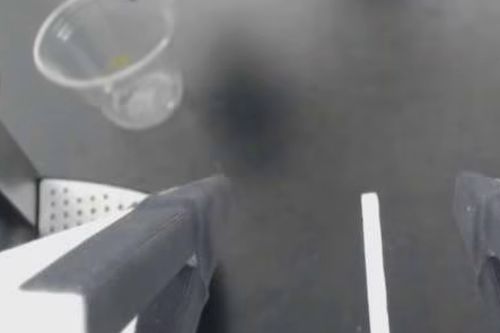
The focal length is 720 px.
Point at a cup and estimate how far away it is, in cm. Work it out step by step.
Pixel: (104, 43)
Opposite edges: (59, 5), (182, 85)
Apparent size = √((182 - 59)² + (85 - 5)²) = 147 px
Actual size ≈ 9.6 cm
Depth = focal length · actual size / apparent size = 720 · 9.6 / 147 = 47.0 cm
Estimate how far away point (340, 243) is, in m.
0.429
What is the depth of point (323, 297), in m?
0.412
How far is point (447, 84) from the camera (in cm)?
48.2
